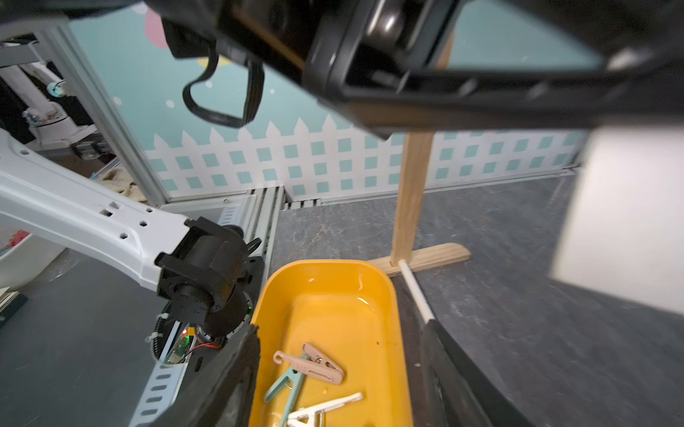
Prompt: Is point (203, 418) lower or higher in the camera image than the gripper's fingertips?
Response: lower

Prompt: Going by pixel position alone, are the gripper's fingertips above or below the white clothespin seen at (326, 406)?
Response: above

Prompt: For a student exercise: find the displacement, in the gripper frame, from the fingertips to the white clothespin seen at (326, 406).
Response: left by 0.5in / down by 7.9in / forward by 2.9in

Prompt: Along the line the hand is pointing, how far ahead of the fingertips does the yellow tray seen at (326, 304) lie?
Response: about 7.4in

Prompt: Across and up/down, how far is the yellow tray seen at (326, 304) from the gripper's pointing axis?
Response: left by 0.7in / down by 7.2in

